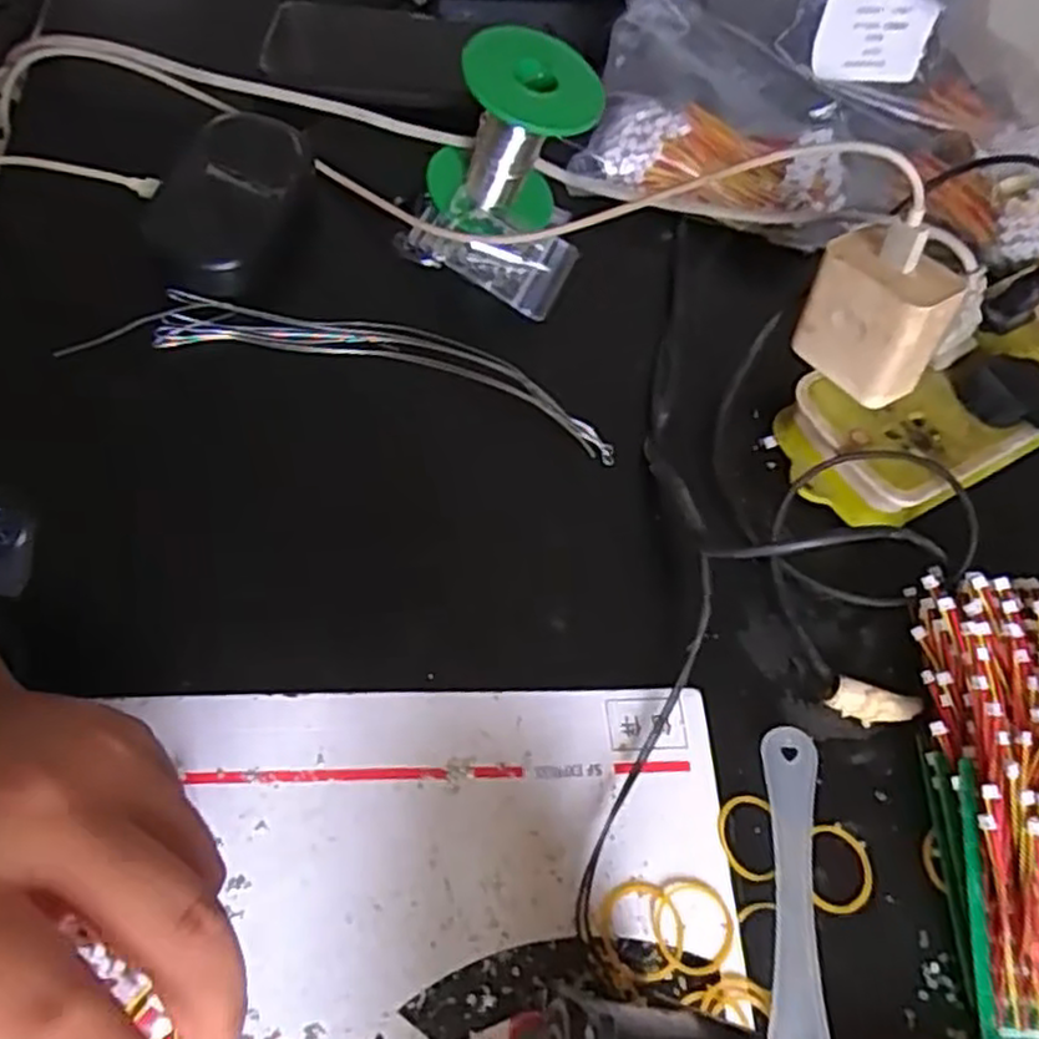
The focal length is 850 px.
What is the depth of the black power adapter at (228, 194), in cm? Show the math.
Opposite edges: (274, 118), (176, 287)
Actual size ≈ 9.6 cm
Size in the image = √((274 - 176)² + (287 - 118)²) = 195 px
Distance from the camera = focal length × actual size / size in the image = 850 × 9.6 / 195 = 41.8 cm
